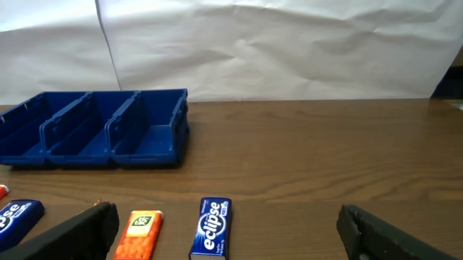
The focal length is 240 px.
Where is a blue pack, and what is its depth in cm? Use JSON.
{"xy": [210, 246], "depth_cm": 24.6}
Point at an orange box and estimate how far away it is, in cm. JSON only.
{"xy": [137, 243], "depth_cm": 25.3}
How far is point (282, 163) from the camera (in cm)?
39.5
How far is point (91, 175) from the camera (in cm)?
37.9
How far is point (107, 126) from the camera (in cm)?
35.2
